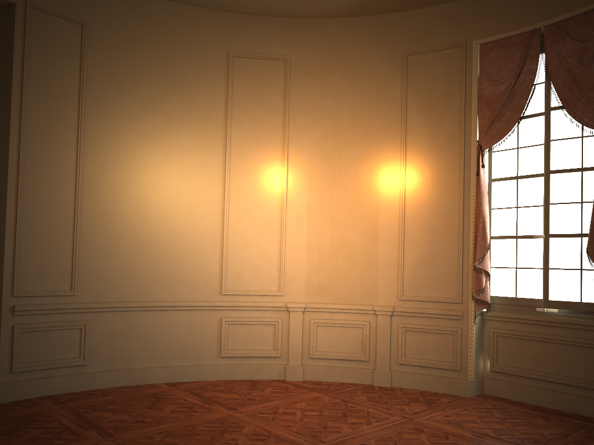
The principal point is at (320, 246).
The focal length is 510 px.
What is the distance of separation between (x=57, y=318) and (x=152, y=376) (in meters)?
1.16

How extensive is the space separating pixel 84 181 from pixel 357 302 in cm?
319

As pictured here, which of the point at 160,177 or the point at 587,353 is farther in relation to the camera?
the point at 160,177

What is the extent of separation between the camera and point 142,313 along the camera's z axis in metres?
5.57

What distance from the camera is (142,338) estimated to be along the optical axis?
557 centimetres

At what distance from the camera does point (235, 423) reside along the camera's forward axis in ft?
14.0

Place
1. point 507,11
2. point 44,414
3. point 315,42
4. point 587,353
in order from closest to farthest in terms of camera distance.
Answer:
1. point 44,414
2. point 587,353
3. point 507,11
4. point 315,42

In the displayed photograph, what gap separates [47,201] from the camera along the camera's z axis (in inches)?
198

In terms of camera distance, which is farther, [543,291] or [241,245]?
[241,245]

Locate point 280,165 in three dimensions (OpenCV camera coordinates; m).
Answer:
(-0.47, -0.95, 6.03)

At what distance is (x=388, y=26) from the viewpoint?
19.4 ft

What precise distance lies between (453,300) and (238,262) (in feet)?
8.01

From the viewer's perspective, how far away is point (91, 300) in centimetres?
530

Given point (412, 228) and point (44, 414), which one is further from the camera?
point (412, 228)

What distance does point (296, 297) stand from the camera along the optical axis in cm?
598

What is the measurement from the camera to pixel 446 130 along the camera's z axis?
5.61 m

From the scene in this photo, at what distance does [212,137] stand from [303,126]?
3.51 ft

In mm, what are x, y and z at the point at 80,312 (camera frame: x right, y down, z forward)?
(-2441, 670, 5236)

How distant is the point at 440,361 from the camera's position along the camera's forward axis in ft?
18.1

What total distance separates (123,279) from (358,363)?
2.74 meters

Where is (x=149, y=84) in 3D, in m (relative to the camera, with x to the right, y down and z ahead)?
(-1.88, -1.78, 5.65)

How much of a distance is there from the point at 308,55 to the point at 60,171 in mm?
3024

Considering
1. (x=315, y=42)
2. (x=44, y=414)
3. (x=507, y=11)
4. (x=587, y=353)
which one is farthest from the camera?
(x=315, y=42)
